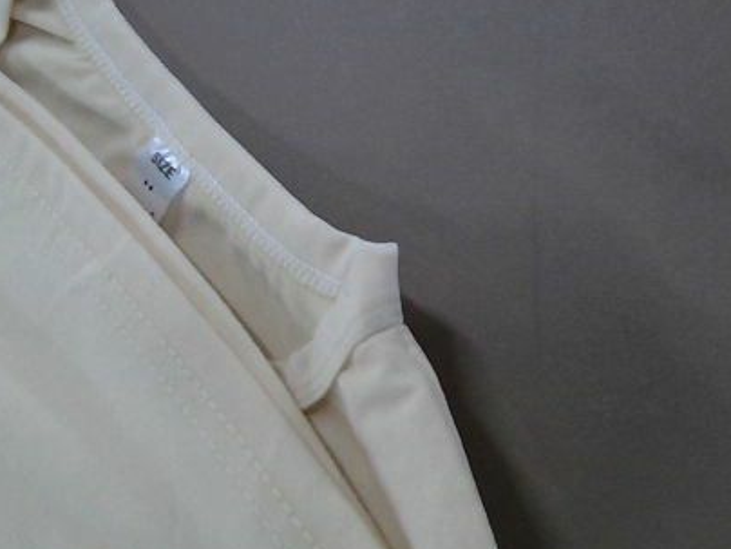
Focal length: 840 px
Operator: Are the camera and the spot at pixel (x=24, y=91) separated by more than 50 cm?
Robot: no
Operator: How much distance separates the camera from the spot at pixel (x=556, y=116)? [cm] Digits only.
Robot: 20.7
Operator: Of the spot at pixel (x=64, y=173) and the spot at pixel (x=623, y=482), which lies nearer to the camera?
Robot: spot at pixel (x=623, y=482)
